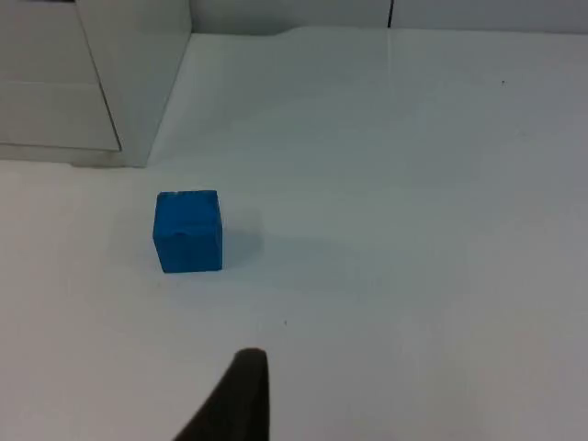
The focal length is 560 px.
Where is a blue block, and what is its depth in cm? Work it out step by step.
Location: (188, 224)
Opposite edges: (185, 191), (189, 271)
Size in pixels = √((189 - 185)² + (271 - 191)²) = 80 px
True size ≈ 6.7 cm
Depth = focal length · true size / size in pixels = 560 · 6.7 / 80 = 46.9 cm
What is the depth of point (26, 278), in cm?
47.2
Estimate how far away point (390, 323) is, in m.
0.445
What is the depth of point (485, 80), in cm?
65.7
